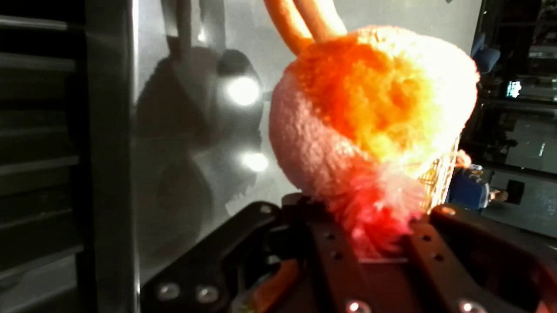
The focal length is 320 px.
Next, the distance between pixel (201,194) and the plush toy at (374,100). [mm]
about 116 mm
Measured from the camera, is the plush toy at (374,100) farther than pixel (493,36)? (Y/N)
N
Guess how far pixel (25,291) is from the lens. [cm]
about 22 cm
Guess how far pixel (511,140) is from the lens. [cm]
about 498 cm
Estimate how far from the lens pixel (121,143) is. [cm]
about 15 cm
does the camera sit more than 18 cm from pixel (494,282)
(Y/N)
N
